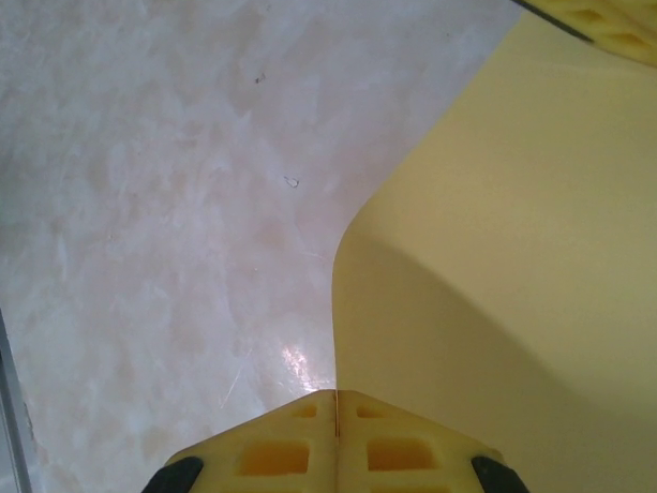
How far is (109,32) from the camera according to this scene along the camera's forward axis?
26.6 centimetres

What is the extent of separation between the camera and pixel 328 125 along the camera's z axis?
0.164m

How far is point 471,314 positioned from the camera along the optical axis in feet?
0.373

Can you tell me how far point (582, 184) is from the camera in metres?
0.107

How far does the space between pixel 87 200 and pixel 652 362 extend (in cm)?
25.1

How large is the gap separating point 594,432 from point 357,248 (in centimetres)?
8.2

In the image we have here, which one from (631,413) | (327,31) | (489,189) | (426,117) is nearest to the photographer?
(631,413)

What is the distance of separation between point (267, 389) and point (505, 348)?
0.266 feet

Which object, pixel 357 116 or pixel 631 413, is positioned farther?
pixel 357 116

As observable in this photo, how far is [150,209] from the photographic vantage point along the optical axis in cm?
20.2

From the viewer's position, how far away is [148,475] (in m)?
0.162

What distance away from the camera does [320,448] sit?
6.6cm

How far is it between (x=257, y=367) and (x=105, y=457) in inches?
3.37

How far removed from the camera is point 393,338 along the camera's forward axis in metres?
0.126

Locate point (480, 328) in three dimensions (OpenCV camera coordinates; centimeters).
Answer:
(4.1, 2.2, 11.1)

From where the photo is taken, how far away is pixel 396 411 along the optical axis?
80 millimetres

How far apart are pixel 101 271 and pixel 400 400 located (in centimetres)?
16.3

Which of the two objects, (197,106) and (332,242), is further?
(197,106)

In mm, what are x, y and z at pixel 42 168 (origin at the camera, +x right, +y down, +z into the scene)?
(-178, -48, 262)

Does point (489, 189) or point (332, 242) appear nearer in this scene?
point (489, 189)

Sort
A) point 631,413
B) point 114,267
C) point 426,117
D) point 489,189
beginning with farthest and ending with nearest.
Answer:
1. point 114,267
2. point 426,117
3. point 489,189
4. point 631,413

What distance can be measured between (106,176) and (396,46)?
0.538ft

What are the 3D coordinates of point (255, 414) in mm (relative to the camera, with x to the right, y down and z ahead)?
(-25, 59, 146)
